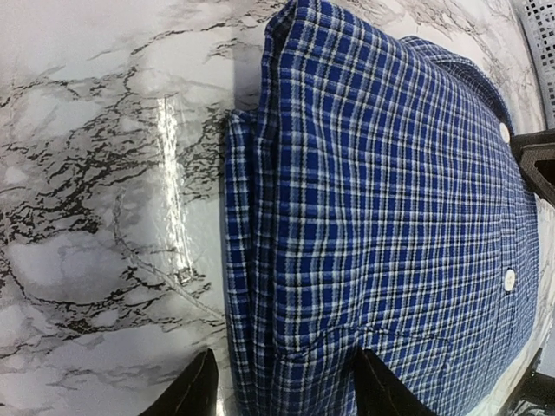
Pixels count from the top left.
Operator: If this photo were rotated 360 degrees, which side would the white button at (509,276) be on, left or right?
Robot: right
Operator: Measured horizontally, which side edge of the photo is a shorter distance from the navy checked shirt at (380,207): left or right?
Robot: right
